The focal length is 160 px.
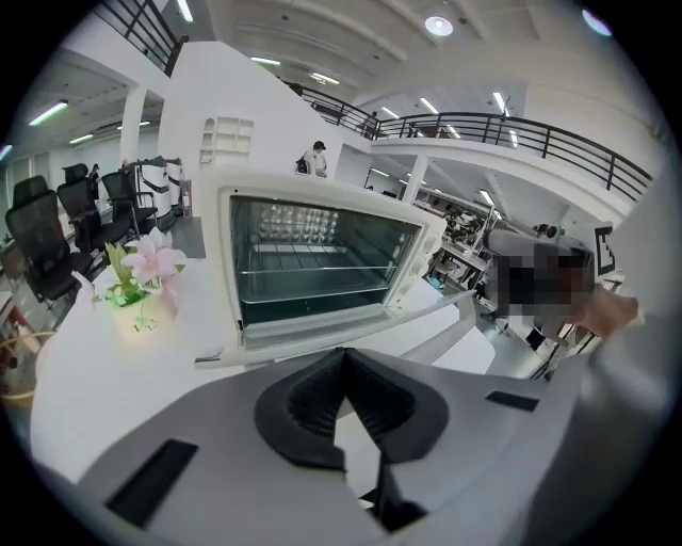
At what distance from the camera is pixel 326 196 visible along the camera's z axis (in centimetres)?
17.0

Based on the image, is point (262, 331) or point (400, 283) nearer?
point (262, 331)

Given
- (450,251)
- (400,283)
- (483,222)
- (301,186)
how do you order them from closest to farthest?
(301,186) < (400,283) < (450,251) < (483,222)

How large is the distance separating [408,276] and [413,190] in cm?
435.4

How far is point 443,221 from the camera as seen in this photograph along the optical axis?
29.7cm

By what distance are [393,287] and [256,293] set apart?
0.290 meters

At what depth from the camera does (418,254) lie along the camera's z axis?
0.319 metres

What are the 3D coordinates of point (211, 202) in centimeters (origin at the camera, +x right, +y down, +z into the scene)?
(-12.2, -6.7, 12.0)

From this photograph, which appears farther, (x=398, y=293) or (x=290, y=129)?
(x=290, y=129)

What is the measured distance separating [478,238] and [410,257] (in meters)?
3.404

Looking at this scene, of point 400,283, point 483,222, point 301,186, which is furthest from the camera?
point 483,222

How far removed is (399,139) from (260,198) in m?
5.254

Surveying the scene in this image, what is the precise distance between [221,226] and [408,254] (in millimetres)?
322

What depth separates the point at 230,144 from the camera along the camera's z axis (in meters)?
2.191

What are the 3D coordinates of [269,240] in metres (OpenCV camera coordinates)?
(-0.192, -0.086, 0.402)

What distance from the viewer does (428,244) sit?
1.014 ft

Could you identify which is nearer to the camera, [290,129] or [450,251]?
[450,251]

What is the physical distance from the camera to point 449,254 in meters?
1.670

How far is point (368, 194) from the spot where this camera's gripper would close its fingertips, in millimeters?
177

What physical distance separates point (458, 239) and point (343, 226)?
3.592 metres

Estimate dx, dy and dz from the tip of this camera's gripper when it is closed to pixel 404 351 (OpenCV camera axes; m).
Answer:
(0.128, 0.117, 0.205)

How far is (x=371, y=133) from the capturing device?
4.555 m

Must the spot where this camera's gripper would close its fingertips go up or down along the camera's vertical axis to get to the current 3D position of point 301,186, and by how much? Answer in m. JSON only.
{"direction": "up", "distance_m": 0.144}

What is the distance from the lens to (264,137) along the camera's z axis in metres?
2.445

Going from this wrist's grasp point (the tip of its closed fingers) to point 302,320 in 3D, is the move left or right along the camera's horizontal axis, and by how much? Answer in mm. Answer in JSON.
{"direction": "left", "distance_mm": 83}

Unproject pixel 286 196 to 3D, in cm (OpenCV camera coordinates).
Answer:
(-5.7, -7.9, 15.2)

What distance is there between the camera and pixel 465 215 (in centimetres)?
272.1
